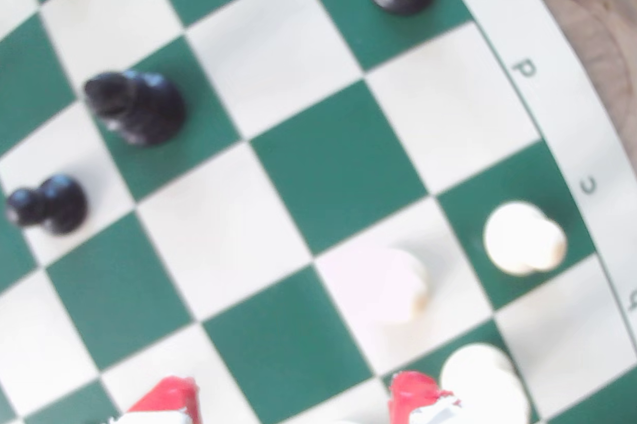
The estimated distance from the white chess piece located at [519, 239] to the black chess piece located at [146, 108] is 0.098 metres.
